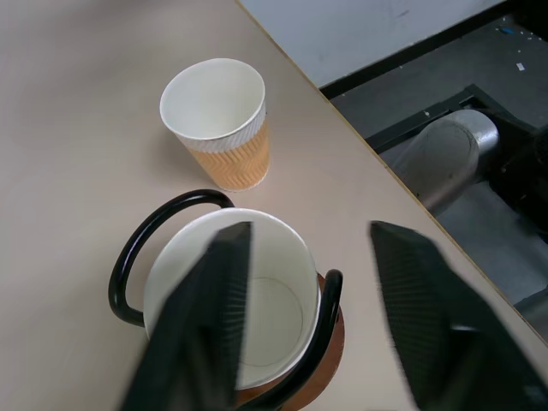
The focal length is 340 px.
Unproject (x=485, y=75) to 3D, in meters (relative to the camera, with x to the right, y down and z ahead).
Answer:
(0.661, -0.416, 1.047)

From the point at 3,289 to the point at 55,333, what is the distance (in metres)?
0.067

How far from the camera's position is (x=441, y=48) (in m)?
1.104

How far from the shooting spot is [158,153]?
0.318m

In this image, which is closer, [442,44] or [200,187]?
[200,187]

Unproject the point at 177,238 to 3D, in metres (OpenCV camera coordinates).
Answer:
(-0.047, 0.015, 0.163)

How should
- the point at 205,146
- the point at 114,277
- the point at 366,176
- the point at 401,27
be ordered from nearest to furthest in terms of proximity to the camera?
the point at 114,277
the point at 205,146
the point at 366,176
the point at 401,27

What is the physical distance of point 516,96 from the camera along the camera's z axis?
3.302 feet

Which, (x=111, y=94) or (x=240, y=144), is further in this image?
(x=111, y=94)

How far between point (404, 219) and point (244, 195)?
132 millimetres

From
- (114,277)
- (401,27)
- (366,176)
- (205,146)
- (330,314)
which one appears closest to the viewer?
(330,314)

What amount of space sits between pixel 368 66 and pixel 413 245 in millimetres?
1082

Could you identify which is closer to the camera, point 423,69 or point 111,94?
point 111,94

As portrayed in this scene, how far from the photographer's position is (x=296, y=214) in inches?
10.91

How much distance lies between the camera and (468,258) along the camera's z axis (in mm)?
246

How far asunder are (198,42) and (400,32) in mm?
826

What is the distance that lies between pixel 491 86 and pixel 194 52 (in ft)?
3.363

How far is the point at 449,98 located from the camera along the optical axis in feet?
3.394

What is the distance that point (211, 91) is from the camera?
257mm

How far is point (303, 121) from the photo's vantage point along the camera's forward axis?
0.314 m

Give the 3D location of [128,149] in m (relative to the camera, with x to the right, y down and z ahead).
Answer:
(-0.142, -0.057, 0.325)

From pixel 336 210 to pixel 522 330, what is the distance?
149 millimetres

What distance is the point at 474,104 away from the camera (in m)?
1.011
